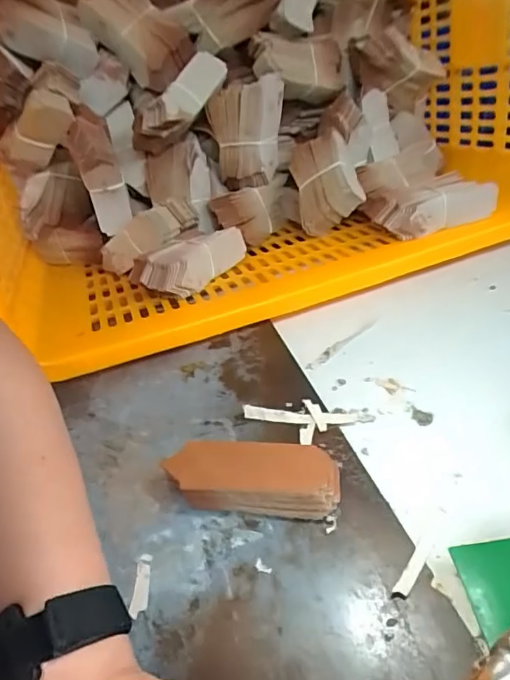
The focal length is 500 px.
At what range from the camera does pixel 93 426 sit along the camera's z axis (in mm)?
425

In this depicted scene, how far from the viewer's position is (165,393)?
44.4 cm

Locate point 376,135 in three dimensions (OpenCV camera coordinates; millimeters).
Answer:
(157, -265, 645)

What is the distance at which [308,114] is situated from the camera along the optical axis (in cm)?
65.1

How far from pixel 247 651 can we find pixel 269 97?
54.6cm

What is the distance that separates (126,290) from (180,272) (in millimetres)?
93

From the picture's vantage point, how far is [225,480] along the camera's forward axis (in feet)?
1.10

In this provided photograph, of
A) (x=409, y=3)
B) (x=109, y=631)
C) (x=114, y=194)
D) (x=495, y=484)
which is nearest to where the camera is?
(x=109, y=631)

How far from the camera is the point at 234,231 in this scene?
1.780 ft

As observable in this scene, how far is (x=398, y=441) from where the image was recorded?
388 mm

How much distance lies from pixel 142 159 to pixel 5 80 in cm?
16.3

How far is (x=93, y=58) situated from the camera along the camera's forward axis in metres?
0.56

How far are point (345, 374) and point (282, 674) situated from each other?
0.781 feet

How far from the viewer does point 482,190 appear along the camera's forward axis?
0.52m

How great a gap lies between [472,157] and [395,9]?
0.21m

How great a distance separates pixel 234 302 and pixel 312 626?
28.8cm

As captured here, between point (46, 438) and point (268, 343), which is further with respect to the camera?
point (268, 343)

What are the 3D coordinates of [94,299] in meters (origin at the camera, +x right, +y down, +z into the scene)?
(-0.173, -0.044, 0.536)

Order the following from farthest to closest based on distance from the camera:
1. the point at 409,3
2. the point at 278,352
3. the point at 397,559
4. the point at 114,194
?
the point at 409,3 > the point at 114,194 > the point at 278,352 > the point at 397,559

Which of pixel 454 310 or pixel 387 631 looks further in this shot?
pixel 454 310

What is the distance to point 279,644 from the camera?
0.955ft

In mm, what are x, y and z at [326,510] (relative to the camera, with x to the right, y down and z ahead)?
(48, 115, 335)

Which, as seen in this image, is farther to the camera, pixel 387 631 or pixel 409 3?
pixel 409 3
